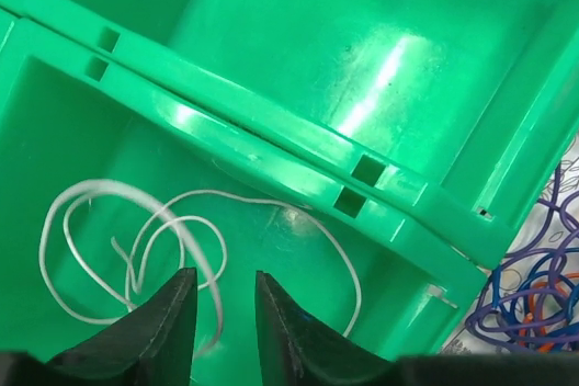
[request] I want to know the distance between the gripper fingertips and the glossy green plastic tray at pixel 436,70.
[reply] 12.9 cm
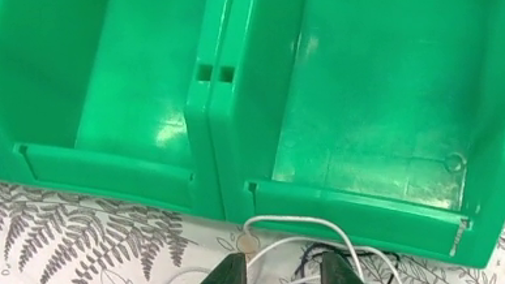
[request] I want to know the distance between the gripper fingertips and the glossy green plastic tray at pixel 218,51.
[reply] 10.1 cm
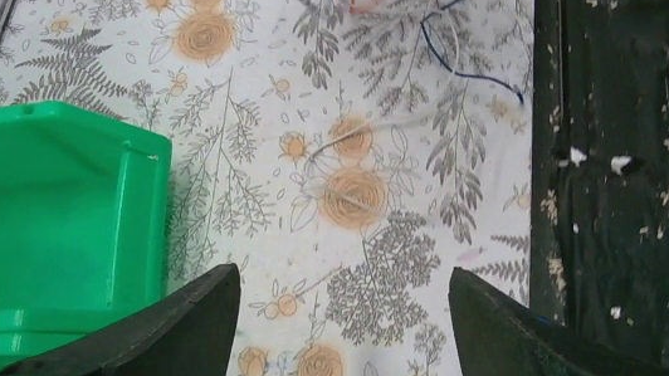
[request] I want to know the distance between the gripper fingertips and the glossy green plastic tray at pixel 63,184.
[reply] 26.6 cm
